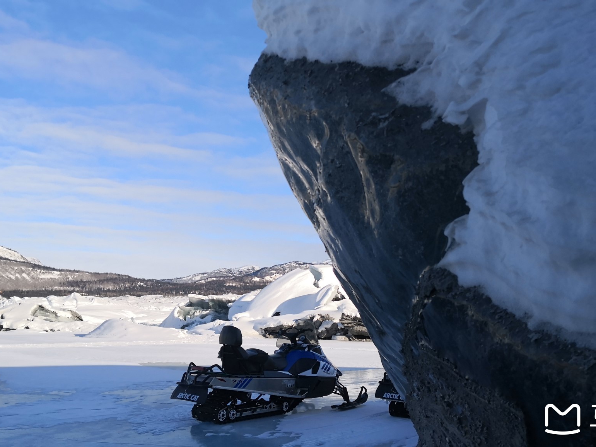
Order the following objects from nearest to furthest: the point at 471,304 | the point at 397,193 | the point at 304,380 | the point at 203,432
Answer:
the point at 471,304 < the point at 397,193 < the point at 203,432 < the point at 304,380

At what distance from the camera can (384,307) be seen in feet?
10.1

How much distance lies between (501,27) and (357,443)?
3840 millimetres

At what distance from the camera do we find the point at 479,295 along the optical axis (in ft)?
6.55

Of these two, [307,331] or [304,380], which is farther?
[307,331]

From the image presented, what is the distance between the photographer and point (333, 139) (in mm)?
2777

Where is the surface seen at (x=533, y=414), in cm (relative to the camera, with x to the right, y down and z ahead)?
(84, 68, 186)

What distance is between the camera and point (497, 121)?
1938 mm

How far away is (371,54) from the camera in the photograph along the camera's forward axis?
8.30ft

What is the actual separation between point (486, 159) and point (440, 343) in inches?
31.8

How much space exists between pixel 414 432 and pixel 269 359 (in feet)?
6.19

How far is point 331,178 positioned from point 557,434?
5.42ft

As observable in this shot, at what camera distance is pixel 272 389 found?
585cm

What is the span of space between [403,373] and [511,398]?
39.2 inches

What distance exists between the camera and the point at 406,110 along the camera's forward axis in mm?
2382

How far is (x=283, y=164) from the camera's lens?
155 inches

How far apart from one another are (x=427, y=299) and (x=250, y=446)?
9.93 feet

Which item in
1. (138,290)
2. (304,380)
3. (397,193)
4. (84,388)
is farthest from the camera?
(138,290)

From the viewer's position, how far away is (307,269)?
2586 centimetres

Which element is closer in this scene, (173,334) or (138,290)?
(173,334)

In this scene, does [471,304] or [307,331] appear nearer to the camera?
[471,304]

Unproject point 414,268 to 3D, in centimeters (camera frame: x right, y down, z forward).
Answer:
(54, 21, 242)

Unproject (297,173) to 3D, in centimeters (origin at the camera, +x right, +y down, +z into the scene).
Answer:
(0, -34, 363)
